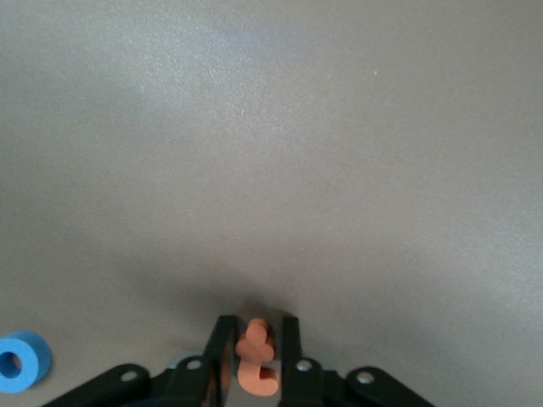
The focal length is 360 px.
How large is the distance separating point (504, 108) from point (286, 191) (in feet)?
0.326

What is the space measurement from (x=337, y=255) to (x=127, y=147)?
0.102 m

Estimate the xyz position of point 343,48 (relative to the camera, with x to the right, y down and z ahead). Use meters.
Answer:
(0.030, -0.066, 0.152)

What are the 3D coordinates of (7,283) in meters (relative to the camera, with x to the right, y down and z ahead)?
(-0.117, 0.035, 0.162)

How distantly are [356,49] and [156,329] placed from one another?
5.87 inches

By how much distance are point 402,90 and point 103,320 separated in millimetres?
164

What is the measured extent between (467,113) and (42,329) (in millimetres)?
209

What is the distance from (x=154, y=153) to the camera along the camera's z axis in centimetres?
15.7

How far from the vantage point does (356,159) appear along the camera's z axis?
6.04 inches

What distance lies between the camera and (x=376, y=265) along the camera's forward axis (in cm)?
15.5

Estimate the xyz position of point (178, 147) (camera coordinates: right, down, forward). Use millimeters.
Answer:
(-40, -24, 156)

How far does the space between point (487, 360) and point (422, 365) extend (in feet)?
0.094

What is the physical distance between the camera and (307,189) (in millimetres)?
155

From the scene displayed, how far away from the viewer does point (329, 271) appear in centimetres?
15.6

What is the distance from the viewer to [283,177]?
0.155 meters

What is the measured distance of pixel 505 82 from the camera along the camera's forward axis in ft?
0.492

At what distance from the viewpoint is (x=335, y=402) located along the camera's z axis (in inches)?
4.16

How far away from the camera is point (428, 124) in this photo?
0.498ft
